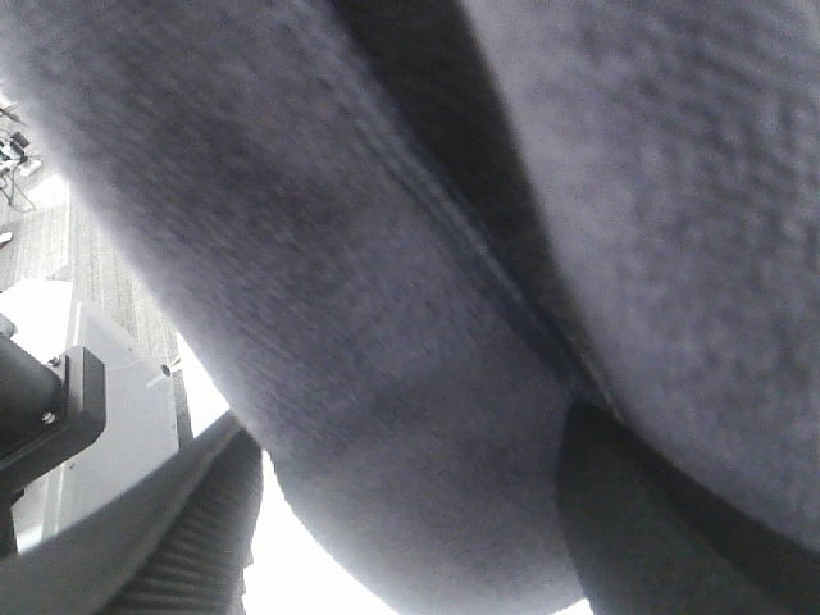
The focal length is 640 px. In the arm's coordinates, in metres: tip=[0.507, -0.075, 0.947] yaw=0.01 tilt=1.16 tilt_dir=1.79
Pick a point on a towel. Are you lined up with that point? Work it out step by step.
Towel: pixel (385, 322)
Going straight down, the gripper lands at: (411, 451)
Gap right in the image: about 0.008 m (measured parallel to the ground, though from here the point appears left of the landing spot)
Gap up in the image: about 0.007 m
Image right, in the arm's axes = (cos(yaw), sin(yaw)) = (cos(0.01), sin(0.01)) = (1.000, 0.010)
Image up, in the arm's axes = (-sin(yaw), cos(yaw)) = (-0.010, 1.000)
Move = gap right * image right + gap up * image up = 0.008 * (1.000, 0.010) + 0.007 * (-0.010, 1.000) = (0.008, 0.007) m
Target = tip + move = (0.507, -0.075) + (0.008, 0.007) = (0.515, -0.068) m
Length of the move = sqrt(0.008^2 + 0.007^2) = 0.011 m
Lined up (within 0.02 m)? 0.011 < 0.02, so yes
